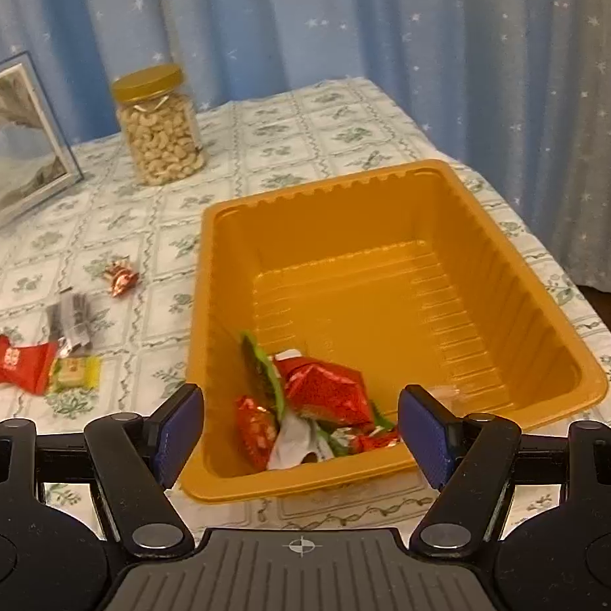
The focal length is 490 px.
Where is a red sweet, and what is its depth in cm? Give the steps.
Location: (326, 392)
Edges: (283, 382), (370, 403)
Size in pixels = √((370 - 283)² + (403 - 382)²) = 89 px
Real size ≈ 5.1 cm
Depth = focal length × real size / size in pixels = 490 × 5.1 / 89 = 28.1 cm
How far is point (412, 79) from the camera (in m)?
0.941
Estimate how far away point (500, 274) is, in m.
0.299
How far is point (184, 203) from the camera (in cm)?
55.4
